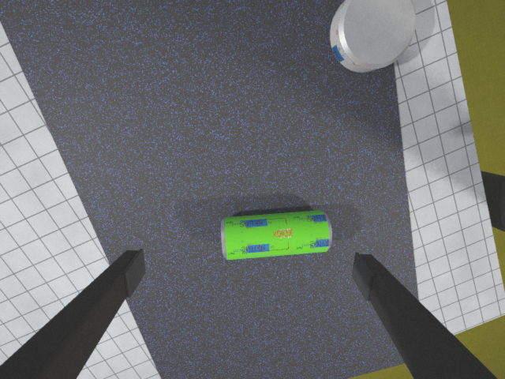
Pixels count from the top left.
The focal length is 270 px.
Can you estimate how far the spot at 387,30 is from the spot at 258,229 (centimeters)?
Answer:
25.8
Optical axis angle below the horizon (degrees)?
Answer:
75
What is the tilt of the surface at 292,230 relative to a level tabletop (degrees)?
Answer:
31
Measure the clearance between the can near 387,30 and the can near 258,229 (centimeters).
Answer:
17.2
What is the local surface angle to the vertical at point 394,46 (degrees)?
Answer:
90
